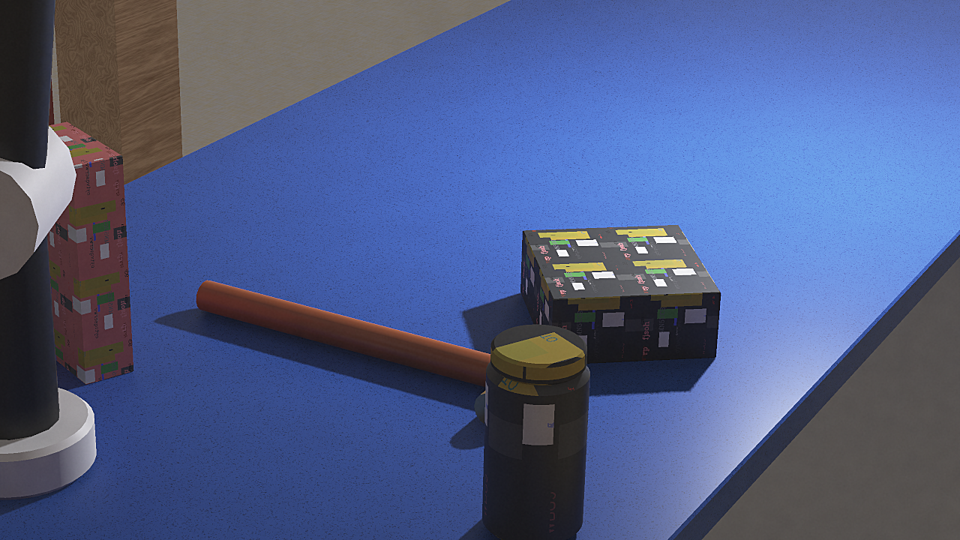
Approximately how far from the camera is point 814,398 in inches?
60.11

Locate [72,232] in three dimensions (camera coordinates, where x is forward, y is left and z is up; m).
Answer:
(1.450, 0.294, 0.027)

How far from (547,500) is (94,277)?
40.1 centimetres

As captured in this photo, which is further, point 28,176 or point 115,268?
point 115,268

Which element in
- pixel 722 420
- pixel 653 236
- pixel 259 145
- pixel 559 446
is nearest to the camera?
pixel 559 446

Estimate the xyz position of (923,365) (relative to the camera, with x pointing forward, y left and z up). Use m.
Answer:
(2.773, -0.613, -0.132)

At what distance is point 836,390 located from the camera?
61.94 inches

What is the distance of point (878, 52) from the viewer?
229.9 cm

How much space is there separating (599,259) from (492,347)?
1.117ft

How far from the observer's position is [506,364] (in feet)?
4.10

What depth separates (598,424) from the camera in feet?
4.78

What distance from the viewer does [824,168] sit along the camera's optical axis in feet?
6.40

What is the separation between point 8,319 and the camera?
1309 mm

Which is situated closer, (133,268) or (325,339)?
(325,339)

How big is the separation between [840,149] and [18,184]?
99.1 centimetres

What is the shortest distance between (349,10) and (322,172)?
12.668ft

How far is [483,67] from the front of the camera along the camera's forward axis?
2217mm
